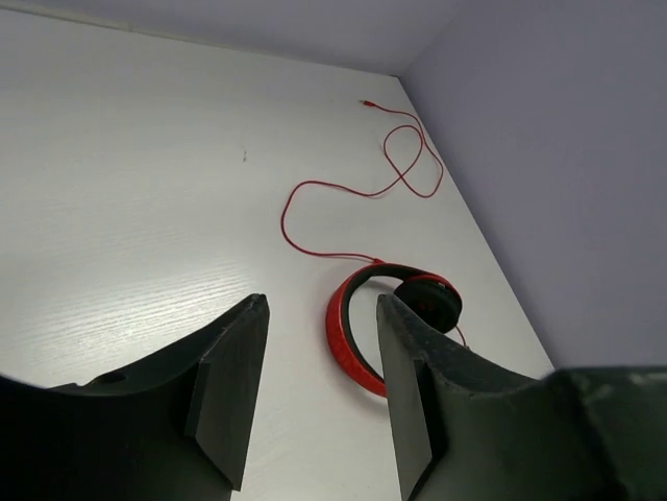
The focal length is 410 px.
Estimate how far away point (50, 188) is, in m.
0.37
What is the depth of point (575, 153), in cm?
66.7
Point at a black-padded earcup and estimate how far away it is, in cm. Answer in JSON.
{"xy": [429, 297], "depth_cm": 50.9}
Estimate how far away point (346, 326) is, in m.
0.46
